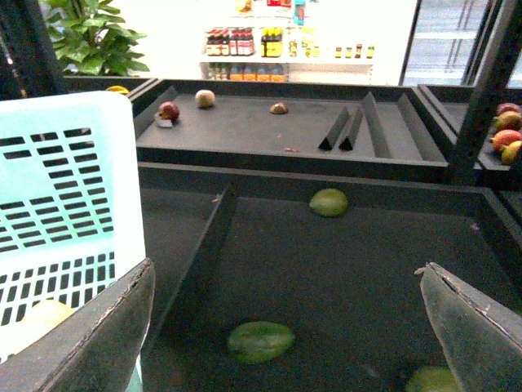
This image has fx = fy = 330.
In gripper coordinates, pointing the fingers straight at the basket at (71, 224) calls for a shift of 23.9 cm left and 15.2 cm down.
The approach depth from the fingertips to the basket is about 24.6 cm.
